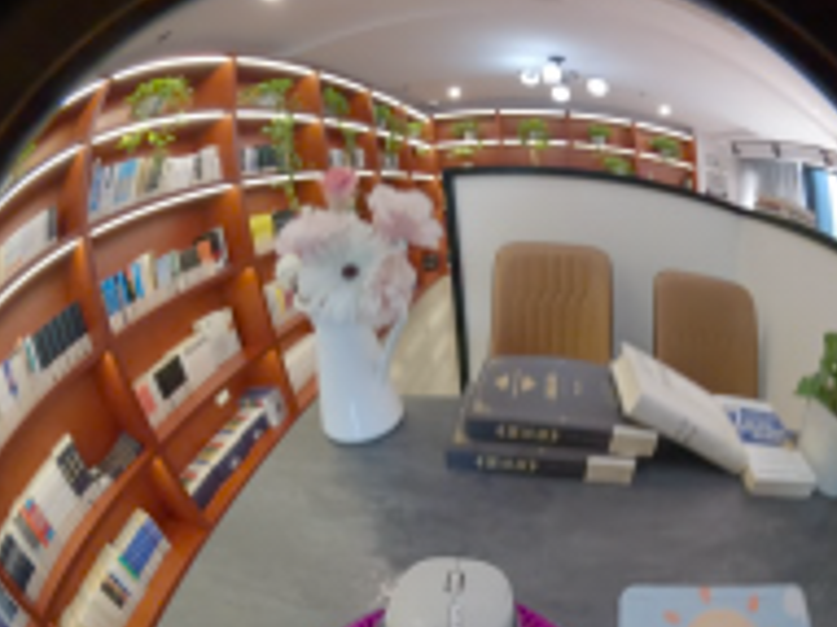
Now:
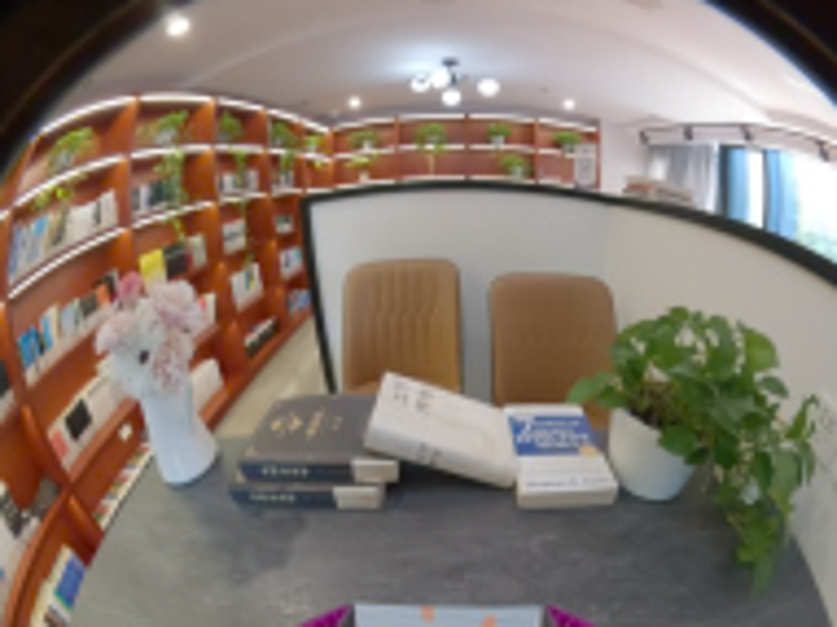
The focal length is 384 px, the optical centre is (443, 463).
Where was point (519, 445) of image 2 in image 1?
[740, 433]
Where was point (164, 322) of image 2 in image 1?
[387, 233]
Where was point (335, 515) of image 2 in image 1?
[583, 488]
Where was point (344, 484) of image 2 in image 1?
[598, 454]
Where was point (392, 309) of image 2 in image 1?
[543, 292]
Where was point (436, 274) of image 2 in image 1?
[589, 261]
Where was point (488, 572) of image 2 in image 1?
[743, 553]
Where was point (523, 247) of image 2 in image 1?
[667, 247]
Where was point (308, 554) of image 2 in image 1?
[566, 531]
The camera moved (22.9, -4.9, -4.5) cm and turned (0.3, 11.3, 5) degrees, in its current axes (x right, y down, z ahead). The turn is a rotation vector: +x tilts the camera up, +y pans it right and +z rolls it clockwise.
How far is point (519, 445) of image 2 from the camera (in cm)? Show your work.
In image 1: (740, 433)
Lens distortion: too large to triangulate
Estimated depth ≈ 56.7 cm
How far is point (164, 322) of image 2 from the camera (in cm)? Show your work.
In image 1: (387, 233)
Lens distortion: too large to triangulate
Estimated depth ≈ 38.3 cm
